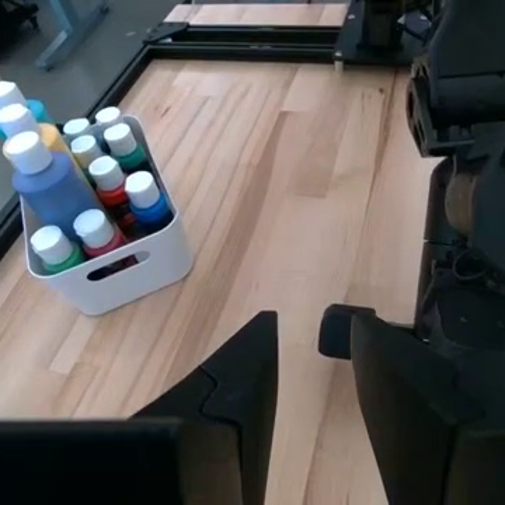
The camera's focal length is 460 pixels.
Q1. If you ran np.flipud on the photo, which side would the white tray at column 126, row 274 appear on, left or right?
A1. left

Q2. From which side should air be blown at the paint bottles at column 49, row 183 to move it away from the photo's middle, left or right?
A2. right

Q3. Seen from the camera, would moving leftward make the gripper's sideways miss of the paint bottles at column 49, row 183 worse?
A3. no

